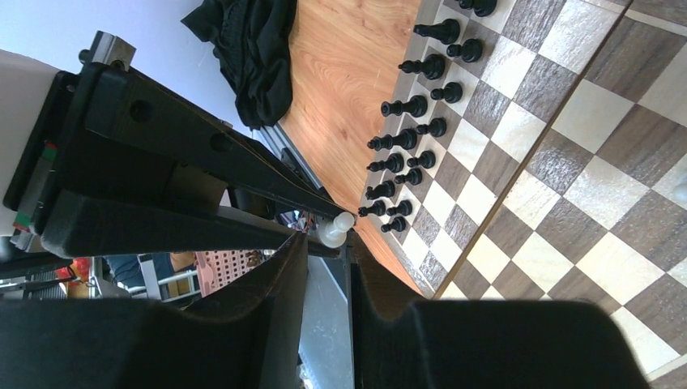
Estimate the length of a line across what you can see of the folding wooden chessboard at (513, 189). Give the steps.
Actual size ≈ 21.2 cm
Endpoints: (396, 189), (677, 189)
Size in pixels = 677 − 396 = 281 px
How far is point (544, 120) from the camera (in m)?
0.208
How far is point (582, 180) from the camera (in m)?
0.196
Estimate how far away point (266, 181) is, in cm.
15.4
